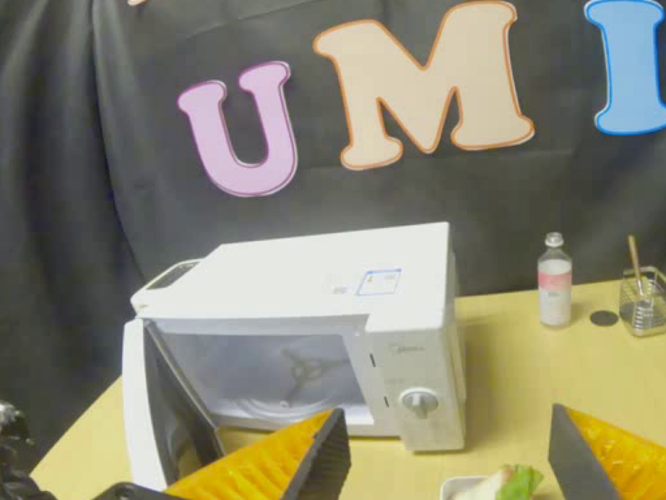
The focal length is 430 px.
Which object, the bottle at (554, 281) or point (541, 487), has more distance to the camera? I'd go with the bottle at (554, 281).
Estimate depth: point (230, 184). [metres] 0.911 m or so.
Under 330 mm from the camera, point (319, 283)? No.
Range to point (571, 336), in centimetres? 62.3 cm or so.
